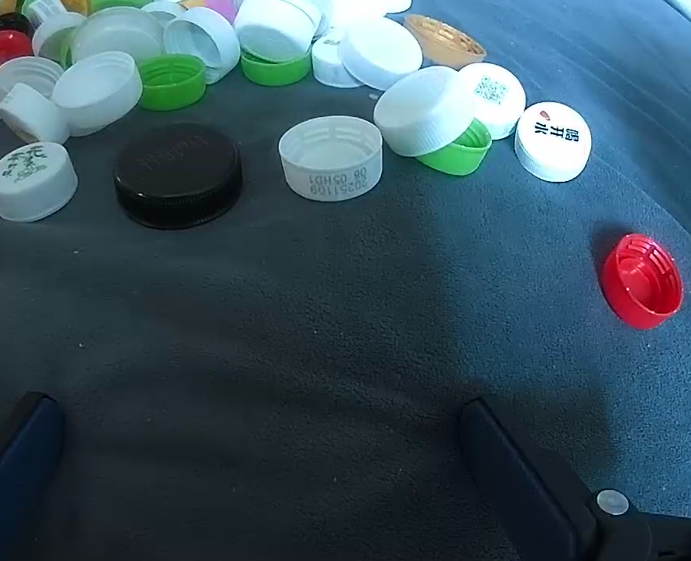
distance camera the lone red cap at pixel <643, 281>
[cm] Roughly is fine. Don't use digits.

Fourteen centimetres

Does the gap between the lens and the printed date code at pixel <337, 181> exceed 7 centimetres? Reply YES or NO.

YES

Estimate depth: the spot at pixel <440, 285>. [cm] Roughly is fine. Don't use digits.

Thirteen centimetres

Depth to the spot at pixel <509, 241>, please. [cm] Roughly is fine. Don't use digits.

Fourteen centimetres

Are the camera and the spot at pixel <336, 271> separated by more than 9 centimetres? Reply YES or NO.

YES

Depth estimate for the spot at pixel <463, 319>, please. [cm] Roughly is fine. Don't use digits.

Thirteen centimetres

